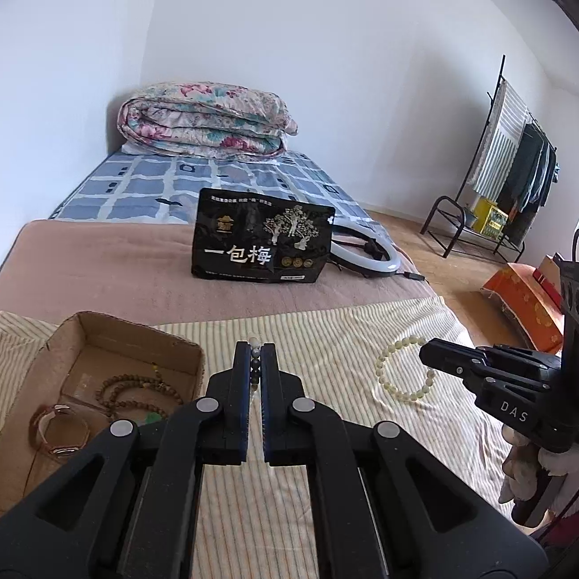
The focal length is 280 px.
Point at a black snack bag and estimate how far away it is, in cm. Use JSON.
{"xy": [248, 236], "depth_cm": 44.1}
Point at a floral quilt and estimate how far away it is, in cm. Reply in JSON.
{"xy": [193, 119], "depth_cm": 93.8}
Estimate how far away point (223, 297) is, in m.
0.437
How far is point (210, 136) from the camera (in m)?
0.999
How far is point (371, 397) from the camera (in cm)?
33.6
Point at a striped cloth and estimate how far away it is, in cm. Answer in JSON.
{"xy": [265, 503], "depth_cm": 21.3}
